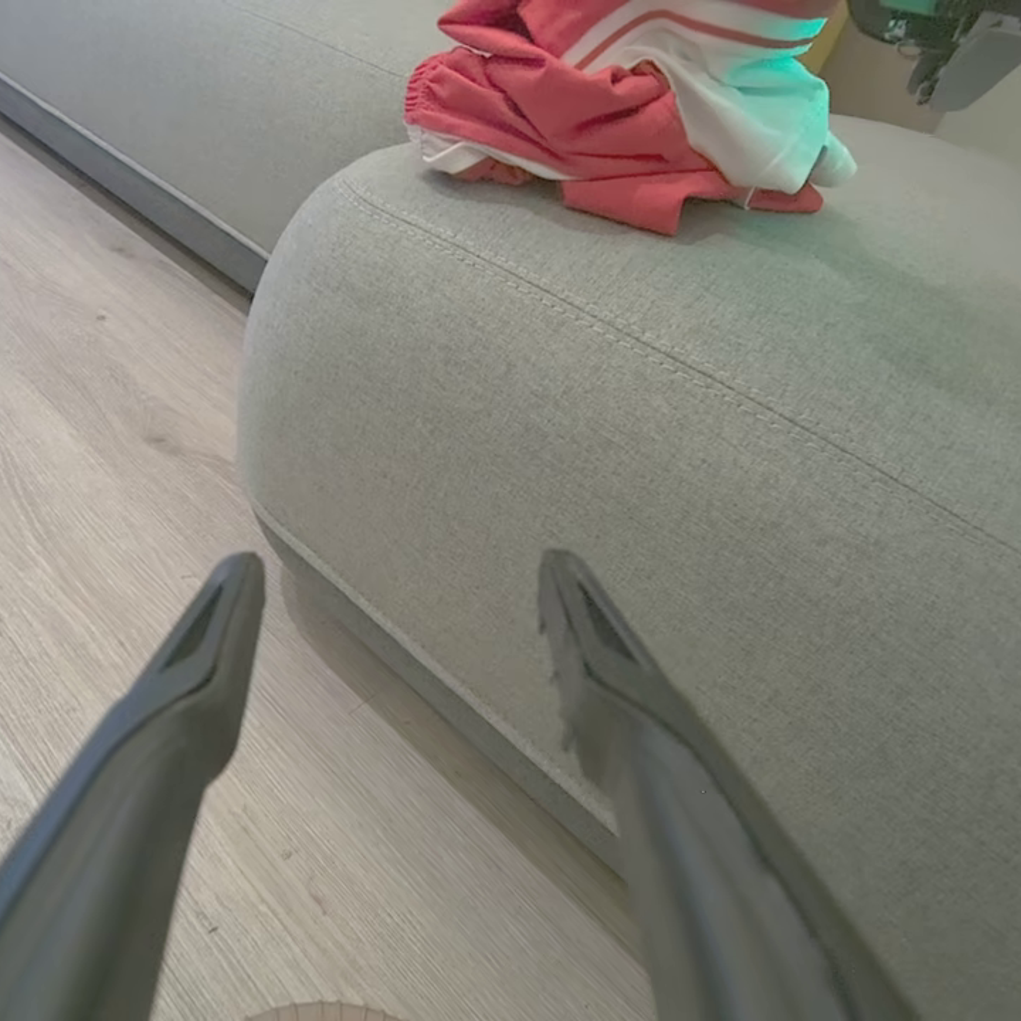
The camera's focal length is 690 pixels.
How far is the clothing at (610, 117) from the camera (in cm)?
33.5
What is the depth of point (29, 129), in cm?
110.5
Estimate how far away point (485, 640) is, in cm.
36.7
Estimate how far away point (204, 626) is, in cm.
9.4
